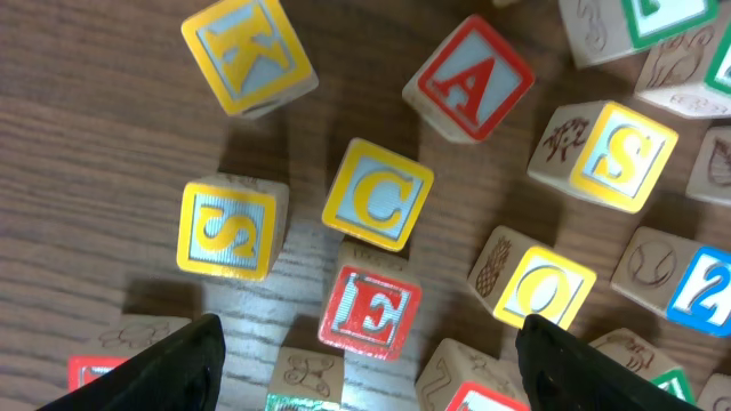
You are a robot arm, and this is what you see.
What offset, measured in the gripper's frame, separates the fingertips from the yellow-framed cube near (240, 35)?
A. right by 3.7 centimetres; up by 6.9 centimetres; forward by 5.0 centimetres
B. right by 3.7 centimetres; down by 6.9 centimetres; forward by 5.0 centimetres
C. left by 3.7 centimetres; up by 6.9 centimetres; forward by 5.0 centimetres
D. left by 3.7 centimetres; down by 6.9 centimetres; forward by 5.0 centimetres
C
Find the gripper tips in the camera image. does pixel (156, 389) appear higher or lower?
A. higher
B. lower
B
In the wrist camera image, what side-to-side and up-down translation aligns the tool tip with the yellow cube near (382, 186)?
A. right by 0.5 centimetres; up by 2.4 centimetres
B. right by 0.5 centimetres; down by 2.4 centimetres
A
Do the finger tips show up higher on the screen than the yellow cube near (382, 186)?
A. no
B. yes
A
